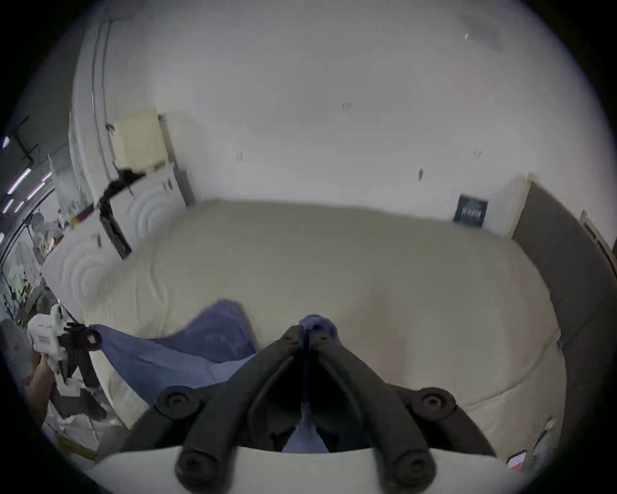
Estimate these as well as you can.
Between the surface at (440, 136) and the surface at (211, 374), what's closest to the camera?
The surface at (211, 374)
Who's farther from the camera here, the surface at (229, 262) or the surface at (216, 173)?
The surface at (216, 173)
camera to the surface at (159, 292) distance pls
0.525 meters
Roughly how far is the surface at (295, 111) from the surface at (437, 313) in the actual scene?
0.952 meters
